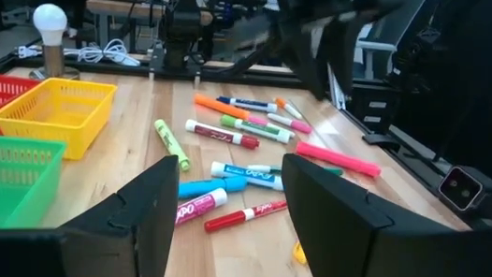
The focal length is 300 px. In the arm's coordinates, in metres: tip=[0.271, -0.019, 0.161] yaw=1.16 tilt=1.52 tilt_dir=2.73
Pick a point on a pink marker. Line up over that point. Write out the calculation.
Pink marker: pixel (192, 209)
Spot straight below the gripper: below the picture
Gap right in the picture ≈ -0.014 m
Gap up in the picture ≈ 0.162 m
Picture right, in the arm's axes = (cos(yaw), sin(yaw)) = (cos(1.16), sin(1.16)) = (0.399, 0.917)
Picture up, in the arm's axes = (-sin(yaw), cos(yaw)) = (-0.917, 0.399)
Move = gap right × picture right + gap up × picture up = -0.014 × (0.399, 0.917) + 0.162 × (-0.917, 0.399) = (-0.154, 0.052) m
Goal = tip + move = (0.271, -0.019) + (-0.154, 0.052) = (0.117, 0.033) m
Length of the move = √((-0.154)² + 0.052²) = 0.163 m
Lined up to begin with (within 0.02 m)? 0.163 ≥ 0.02, so no
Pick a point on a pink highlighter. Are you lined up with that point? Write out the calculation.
Pink highlighter: pixel (348, 162)
Spot straight below the gripper: below the picture
Gap right in the picture ≈ 0.213 m
Gap up in the picture ≈ 0.293 m
Picture right, in the arm's axes = (cos(yaw), sin(yaw)) = (cos(1.16), sin(1.16)) = (0.399, 0.917)
Picture up, in the arm's axes = (-sin(yaw), cos(yaw)) = (-0.917, 0.399)
Move = gap right × picture right + gap up × picture up = 0.213 × (0.399, 0.917) + 0.293 × (-0.917, 0.399) = (-0.184, 0.312) m
Goal = tip + move = (0.271, -0.019) + (-0.184, 0.312) = (0.087, 0.293) m
Length of the move = √((-0.184)² + 0.312²) = 0.362 m
Lined up (within 0.02 m)? 0.362 ≥ 0.02, so no
